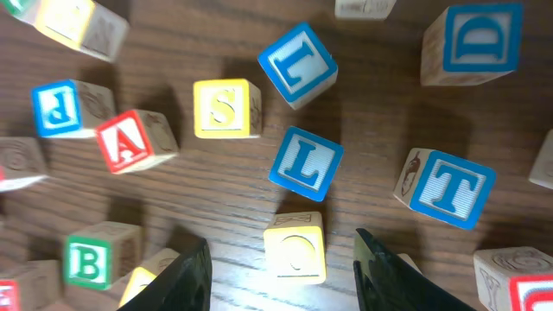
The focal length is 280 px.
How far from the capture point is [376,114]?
0.530ft

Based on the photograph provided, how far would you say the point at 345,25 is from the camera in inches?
6.40

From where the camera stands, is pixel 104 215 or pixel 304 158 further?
pixel 104 215

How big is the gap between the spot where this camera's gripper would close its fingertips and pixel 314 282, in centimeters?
6.0

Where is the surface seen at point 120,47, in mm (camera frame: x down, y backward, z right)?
(-72, -188, -103)

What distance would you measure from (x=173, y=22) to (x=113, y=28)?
0.123 feet

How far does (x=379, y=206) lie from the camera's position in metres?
0.163

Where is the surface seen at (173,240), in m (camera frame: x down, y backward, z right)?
(0.058, -0.187, -0.067)

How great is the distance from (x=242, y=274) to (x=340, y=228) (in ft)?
0.228

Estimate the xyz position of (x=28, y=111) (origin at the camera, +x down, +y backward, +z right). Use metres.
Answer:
(-0.031, -0.203, -0.178)

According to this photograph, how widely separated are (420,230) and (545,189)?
2.63 inches

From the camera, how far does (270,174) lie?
142 millimetres

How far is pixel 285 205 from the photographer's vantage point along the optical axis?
0.568 feet

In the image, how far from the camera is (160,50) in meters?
0.183

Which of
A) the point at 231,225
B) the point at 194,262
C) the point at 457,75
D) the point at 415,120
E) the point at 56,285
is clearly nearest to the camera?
the point at 194,262

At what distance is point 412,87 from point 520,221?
0.093 metres

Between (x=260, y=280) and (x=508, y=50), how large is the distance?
0.177 m

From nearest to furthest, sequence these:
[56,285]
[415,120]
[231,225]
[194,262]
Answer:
[194,262] → [415,120] → [231,225] → [56,285]

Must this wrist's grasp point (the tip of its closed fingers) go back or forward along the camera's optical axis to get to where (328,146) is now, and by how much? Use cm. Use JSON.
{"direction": "forward", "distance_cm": 4.2}

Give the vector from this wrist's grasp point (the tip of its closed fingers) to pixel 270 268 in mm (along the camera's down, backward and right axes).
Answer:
(24, -50, -1)

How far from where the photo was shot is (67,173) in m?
0.199

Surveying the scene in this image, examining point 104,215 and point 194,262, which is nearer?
point 194,262

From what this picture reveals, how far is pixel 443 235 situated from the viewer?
0.519ft

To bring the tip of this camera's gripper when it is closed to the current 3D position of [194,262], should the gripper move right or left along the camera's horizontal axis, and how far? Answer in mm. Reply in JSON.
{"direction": "left", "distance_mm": 21}

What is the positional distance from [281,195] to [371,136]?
0.064 m

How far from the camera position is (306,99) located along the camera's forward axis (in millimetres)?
152

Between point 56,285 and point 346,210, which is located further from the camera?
point 56,285
